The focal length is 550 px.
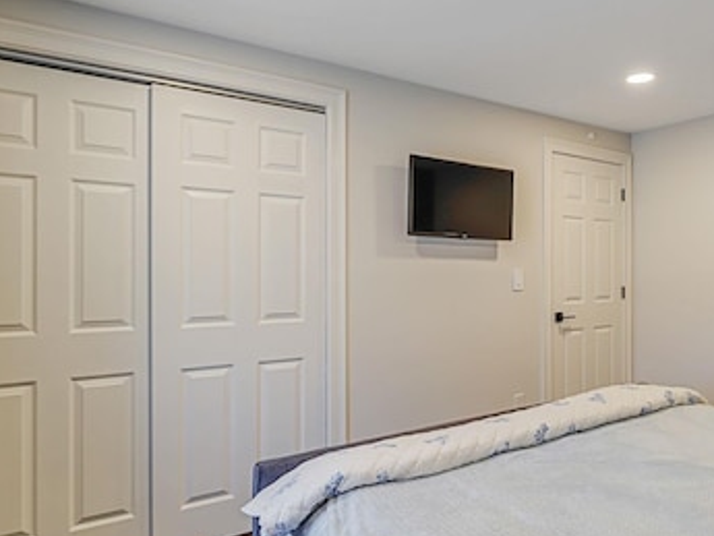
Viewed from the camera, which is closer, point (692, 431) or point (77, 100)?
point (692, 431)

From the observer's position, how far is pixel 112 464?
8.37 ft

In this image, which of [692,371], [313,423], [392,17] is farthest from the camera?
[692,371]

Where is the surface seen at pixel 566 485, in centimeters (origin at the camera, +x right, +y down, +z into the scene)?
(61, 64, 149)

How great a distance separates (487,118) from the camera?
333cm

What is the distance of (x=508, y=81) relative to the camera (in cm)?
296

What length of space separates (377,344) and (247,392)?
687 mm

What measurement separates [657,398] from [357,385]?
1.50 meters

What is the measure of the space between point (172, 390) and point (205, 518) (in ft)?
2.02

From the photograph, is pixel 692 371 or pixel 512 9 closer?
pixel 512 9

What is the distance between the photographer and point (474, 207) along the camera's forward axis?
10.4 feet

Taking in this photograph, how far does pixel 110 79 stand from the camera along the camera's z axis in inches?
101

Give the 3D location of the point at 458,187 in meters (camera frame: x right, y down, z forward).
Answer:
(0.61, -0.47, 3.13)

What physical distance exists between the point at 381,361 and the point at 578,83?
6.25ft

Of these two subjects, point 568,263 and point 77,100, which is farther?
point 568,263

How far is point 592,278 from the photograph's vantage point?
3.70 meters

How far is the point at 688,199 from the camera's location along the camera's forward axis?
3.42m

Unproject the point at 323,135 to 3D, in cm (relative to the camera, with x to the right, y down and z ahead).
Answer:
(-13, -68, 291)

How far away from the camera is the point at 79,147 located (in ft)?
8.25

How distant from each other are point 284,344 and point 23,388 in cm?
99

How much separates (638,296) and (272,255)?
2723mm

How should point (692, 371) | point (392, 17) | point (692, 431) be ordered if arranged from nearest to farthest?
point (692, 431)
point (392, 17)
point (692, 371)

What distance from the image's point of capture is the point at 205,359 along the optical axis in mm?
2682
